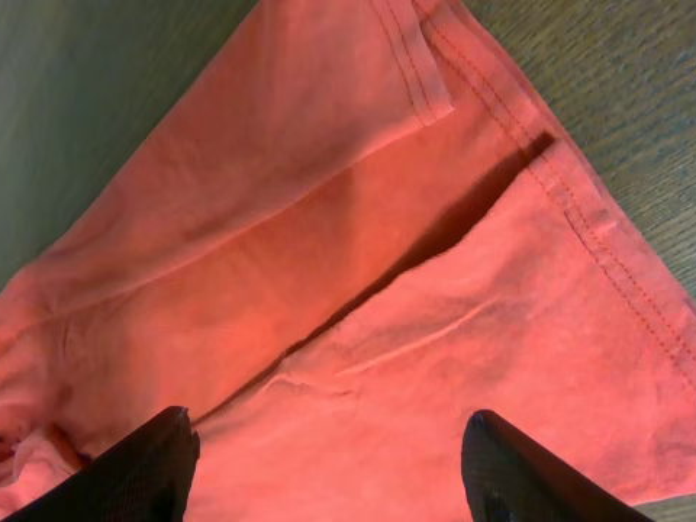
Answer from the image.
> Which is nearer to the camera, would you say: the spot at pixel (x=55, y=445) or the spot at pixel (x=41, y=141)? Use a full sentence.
Of the spot at pixel (x=55, y=445) and the spot at pixel (x=41, y=141), the camera is closer to the spot at pixel (x=41, y=141).
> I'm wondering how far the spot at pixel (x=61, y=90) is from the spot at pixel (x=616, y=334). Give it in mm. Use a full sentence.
The distance of the spot at pixel (x=616, y=334) from the spot at pixel (x=61, y=90) is about 354 mm.
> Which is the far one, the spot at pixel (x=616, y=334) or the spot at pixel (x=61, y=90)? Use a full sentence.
When the spot at pixel (x=616, y=334) and the spot at pixel (x=61, y=90) are compared by camera distance, the farther is the spot at pixel (x=61, y=90).
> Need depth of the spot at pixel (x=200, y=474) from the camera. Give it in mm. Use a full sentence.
The estimated depth of the spot at pixel (x=200, y=474) from the camera is 329 mm.
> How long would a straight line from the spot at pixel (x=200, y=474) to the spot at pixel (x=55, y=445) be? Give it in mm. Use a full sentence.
The Euclidean distance from the spot at pixel (x=200, y=474) to the spot at pixel (x=55, y=445) measures 163 mm.
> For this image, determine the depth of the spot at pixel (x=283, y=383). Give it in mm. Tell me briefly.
The spot at pixel (x=283, y=383) sits 277 mm from the camera.
